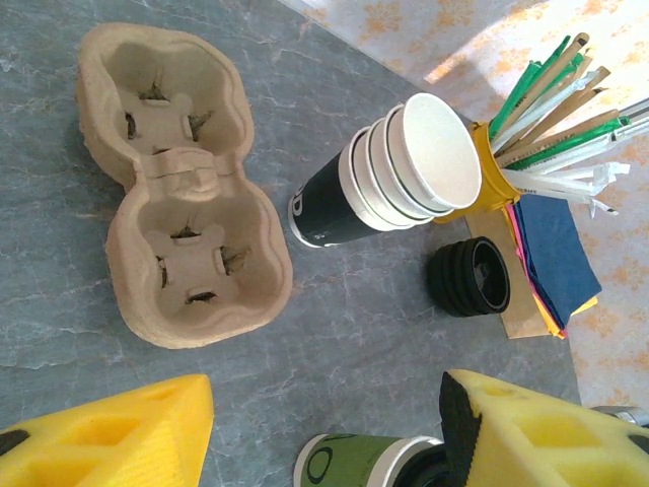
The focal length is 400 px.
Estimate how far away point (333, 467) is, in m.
0.284
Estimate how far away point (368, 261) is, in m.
0.437
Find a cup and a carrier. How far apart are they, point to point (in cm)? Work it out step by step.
Cup: pixel (355, 465), depth: about 26.3 cm
Carrier: pixel (177, 203), depth: about 25.1 cm
Offset in the image plane: about 20.6 cm
Depth offset = 26.3 - 25.1 = 1.2 cm
Total distance = sqrt(offset in the image plane^2 + depth offset^2) = sqrt(20.6^2 + 1.2^2) = 20.6 cm
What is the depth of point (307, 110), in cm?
44.5
